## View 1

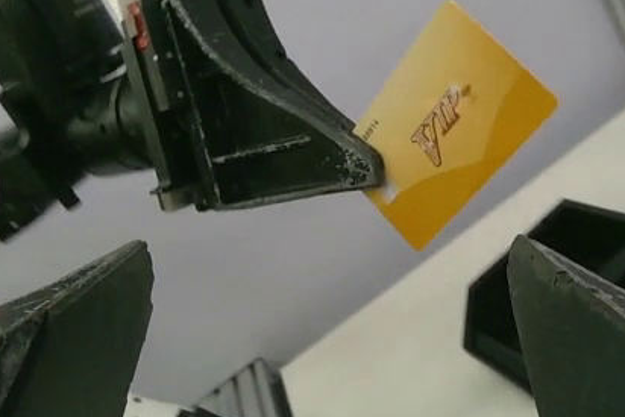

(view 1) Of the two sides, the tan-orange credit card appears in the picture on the right.
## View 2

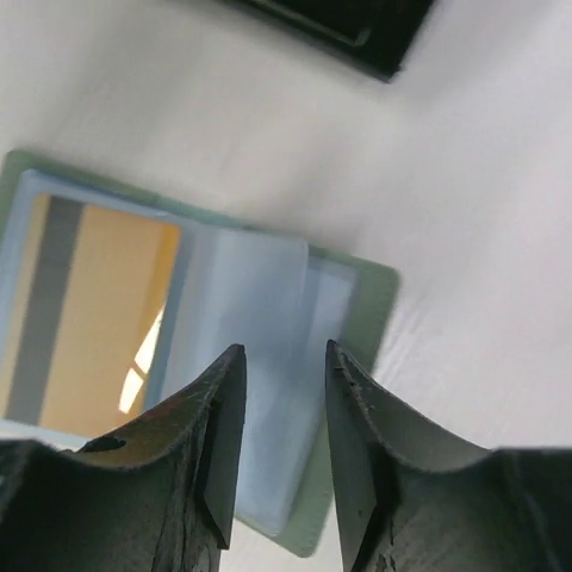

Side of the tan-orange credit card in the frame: left.
